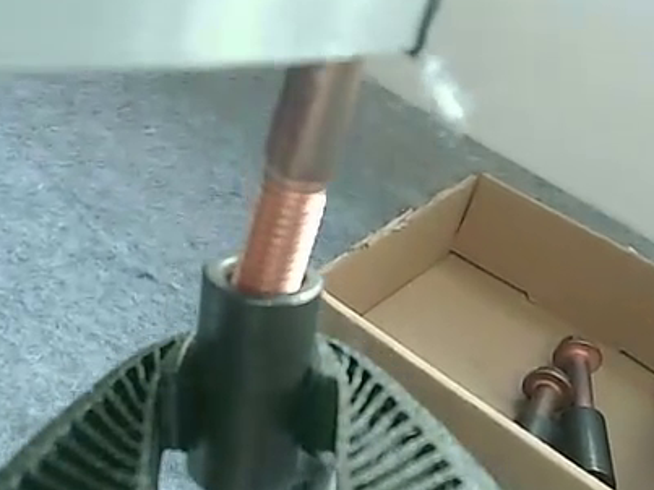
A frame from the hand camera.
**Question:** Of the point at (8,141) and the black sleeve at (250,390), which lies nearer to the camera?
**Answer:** The black sleeve at (250,390).

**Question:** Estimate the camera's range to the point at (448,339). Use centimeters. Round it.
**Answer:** 35 centimeters.

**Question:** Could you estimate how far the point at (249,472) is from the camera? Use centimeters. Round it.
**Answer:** 11 centimeters.

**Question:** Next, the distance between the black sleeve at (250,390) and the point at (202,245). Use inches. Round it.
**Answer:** 11 inches.

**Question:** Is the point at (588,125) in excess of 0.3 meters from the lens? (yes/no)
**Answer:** Yes.

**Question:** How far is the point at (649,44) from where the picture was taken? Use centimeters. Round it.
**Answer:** 44 centimeters.

